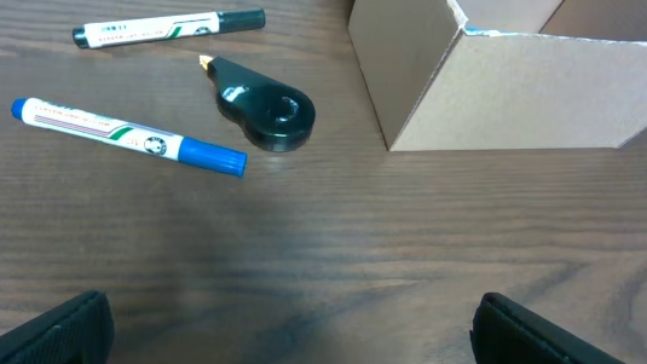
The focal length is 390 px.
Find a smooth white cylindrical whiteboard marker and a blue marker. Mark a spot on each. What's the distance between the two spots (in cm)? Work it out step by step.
Smooth white cylindrical whiteboard marker: at (97, 35), depth ≈ 26.9 cm
Blue marker: at (42, 114), depth ≈ 22.5 cm
Gap in the image plane ≈ 6.2 cm
Depth gap = 26.9 − 22.5 = 4.4 cm
Straight-line distance = √(gap in the image plane² + depth gap²) = √(6.2² + 4.4²) = 7.6 cm
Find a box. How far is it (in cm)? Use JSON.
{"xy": [513, 47], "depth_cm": 19.5}
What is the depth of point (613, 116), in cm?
25.8
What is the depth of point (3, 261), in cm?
19.2
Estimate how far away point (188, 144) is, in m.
0.23
